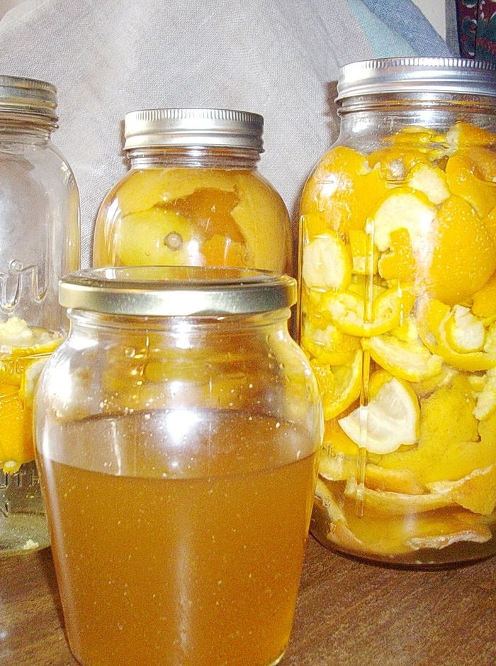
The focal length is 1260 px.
Tell me if the lemon peel at [398, 499] is beyond 40 in from the camera.
Answer: no
Tell me the distance between the camera and the silver metal jar lid at [176, 291].
Answer: approximately 17.6 in
How far is the tall glass mason jar at [193, 195] from where the picture was taken?
Answer: approximately 23.8 in
Checking: how far is the surface at [453, 78] from my camera right now?
Answer: approximately 21.3 in
Which one is deeper in the image, the surface at [350, 414] or the jar neck at [176, 323]?
Answer: the surface at [350, 414]
